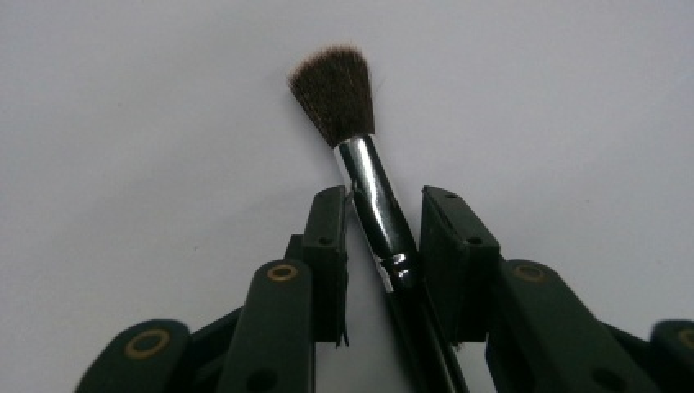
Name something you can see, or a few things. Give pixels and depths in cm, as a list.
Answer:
- brush (372, 203): 9.2 cm

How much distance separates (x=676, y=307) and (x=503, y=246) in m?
0.06

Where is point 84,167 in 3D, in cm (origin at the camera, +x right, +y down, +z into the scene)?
(-8.8, -1.0, 11.7)

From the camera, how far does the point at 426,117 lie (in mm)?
123

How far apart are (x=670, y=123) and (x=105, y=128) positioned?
7.71 inches

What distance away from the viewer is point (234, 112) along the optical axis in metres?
0.12

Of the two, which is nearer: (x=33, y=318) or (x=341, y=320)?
(x=341, y=320)

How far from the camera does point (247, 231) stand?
11.3 centimetres

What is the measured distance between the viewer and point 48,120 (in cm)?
12.1

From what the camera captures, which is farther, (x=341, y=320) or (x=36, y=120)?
(x=36, y=120)

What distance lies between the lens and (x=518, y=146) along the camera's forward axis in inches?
4.77

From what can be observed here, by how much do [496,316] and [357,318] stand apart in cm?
4.8

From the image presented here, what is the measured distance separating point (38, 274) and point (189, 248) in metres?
0.05

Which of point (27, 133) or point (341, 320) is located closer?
point (341, 320)

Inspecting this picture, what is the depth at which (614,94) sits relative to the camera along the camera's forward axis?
12.6 cm

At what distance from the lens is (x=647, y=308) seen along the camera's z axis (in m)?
0.11

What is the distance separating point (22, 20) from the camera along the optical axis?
129mm

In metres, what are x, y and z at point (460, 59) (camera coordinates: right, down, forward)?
(0.041, -0.050, 0.128)
